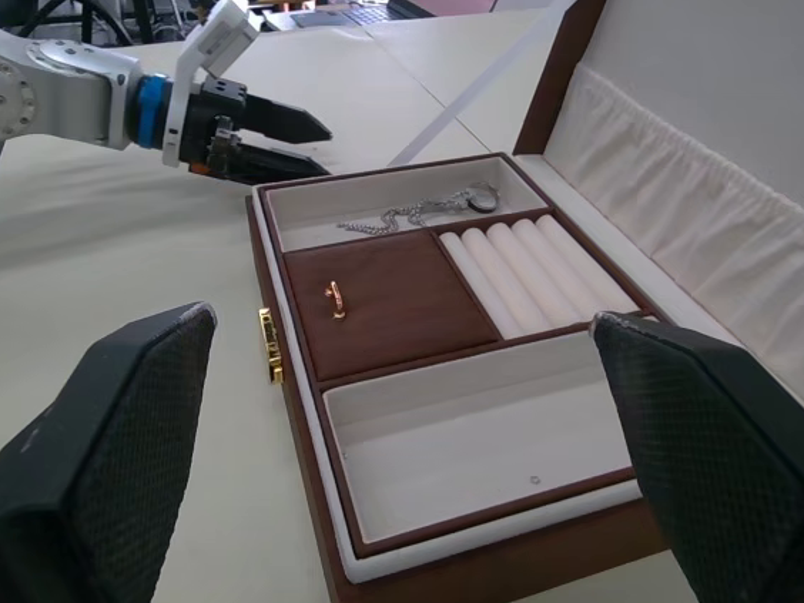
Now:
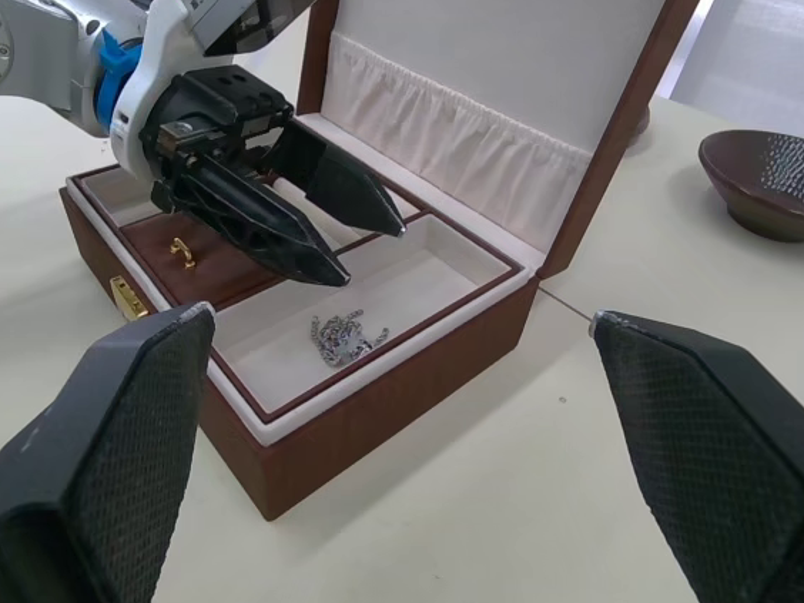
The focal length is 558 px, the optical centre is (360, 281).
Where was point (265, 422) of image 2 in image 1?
[358, 556]
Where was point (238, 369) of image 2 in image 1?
[352, 459]
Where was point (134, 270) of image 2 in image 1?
[282, 305]
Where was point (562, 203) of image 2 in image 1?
out of view
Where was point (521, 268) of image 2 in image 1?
hidden
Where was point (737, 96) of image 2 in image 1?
out of view
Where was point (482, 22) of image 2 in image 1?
[797, 71]
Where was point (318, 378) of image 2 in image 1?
[444, 507]
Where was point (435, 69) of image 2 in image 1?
[706, 126]
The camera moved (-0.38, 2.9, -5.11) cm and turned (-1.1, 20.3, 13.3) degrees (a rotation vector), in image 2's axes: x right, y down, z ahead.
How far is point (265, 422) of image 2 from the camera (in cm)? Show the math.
In image 1: (358, 556)
Lens distortion: small
With the camera's turn undone = (358, 556) rotated by (1.1, -20.3, -13.3) degrees = (221, 571)
Parallax in y = 571 - 422 = 149 px
Pixels from centre = 571 - 281 = 290 px
Depth = (focal length × move down - pixels from centre × move ahead) / parallax = (558 × 2.9 - 290 × (-5.11)) / 149 = (1618.2 - (-1481.9)) / 149 = 3100.1 / 149 = 20.8 cm
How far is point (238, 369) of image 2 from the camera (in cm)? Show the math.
In image 1: (352, 459)
Lens distortion: small
With the camera's turn undone = (352, 459) rotated by (1.1, -20.3, -13.3) degrees = (191, 478)
Parallax in y = 478 - 369 = 109 px
Pixels from centre = 478 - 281 = 197 px
Depth = (focal length × move down - pixels from centre × move ahead) / parallax = (558 × 2.9 - 197 × (-5.11)) / 109 = (1618.2 - (-1006.67)) / 109 = 2624.87 / 109 = 24.1 cm
